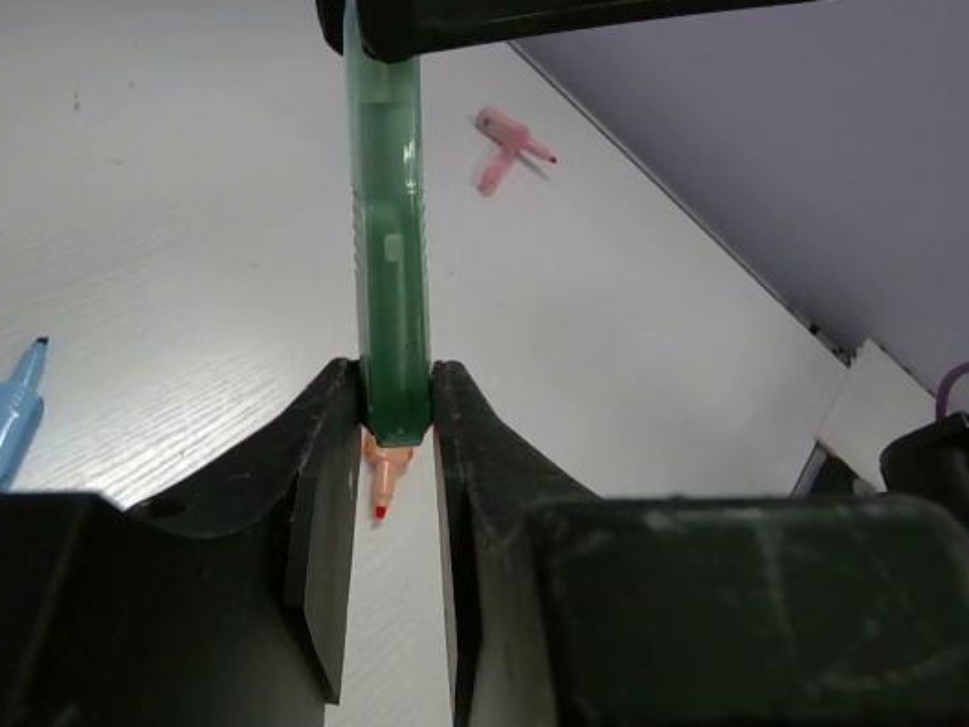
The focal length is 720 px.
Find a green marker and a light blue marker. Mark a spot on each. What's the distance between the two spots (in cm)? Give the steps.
Green marker: at (380, 89), depth ≈ 11.8 cm
Light blue marker: at (6, 415), depth ≈ 31.2 cm
Gap across the image ≈ 19.6 cm
Depth gap = 31.2 − 11.8 = 19.4 cm
Total distance = √(gap across the image² + depth gap²) = √(19.6² + 19.4²) = 27.6 cm
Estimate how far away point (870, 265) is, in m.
0.666
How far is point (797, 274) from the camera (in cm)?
71.1
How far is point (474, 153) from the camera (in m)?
0.602
